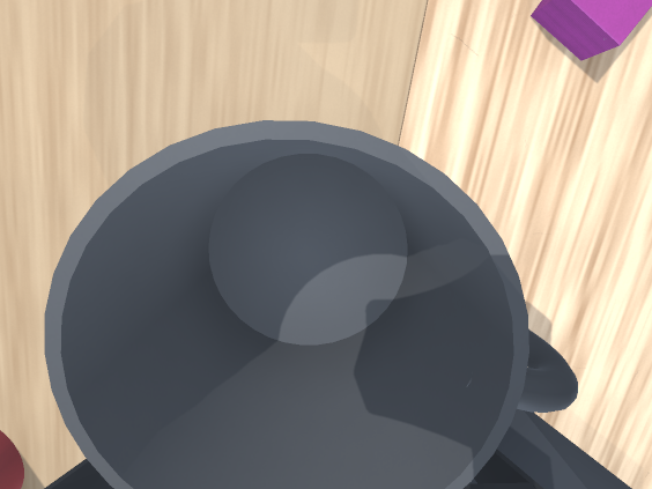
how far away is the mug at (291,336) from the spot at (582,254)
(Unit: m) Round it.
0.14 m
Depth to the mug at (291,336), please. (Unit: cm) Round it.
15 cm
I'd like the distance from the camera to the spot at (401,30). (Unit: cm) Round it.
12 cm
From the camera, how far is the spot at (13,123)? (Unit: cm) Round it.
13 cm
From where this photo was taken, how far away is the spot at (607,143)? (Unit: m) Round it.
0.13 m
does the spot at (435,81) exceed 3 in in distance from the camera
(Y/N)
Y
